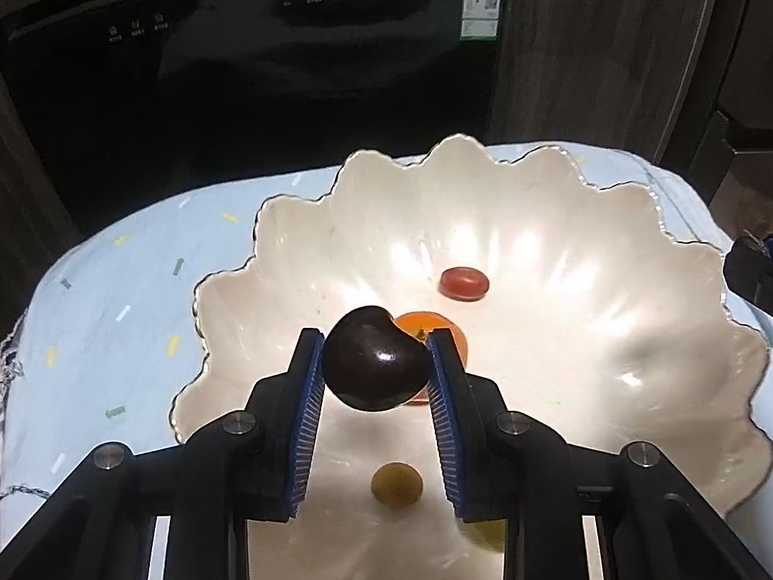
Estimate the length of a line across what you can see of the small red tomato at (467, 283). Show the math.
True span ≈ 3.0 cm
Endpoints: (439, 280), (489, 287)
Apparent span = √((489 − 439)² + (287 − 280)²) = 50 px
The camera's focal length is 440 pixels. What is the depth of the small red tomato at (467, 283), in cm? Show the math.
Distance = focal length × true span ÷ apparent span = 440 × 3.0 ÷ 50 = 26.4 cm
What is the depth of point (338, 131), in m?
0.51
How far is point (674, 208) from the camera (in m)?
0.30
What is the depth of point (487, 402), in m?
0.09
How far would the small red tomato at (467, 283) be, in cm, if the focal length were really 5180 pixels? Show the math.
Distance = focal length × true span ÷ apparent span = 5180 × 3.0 ÷ 50 = 310.8 cm
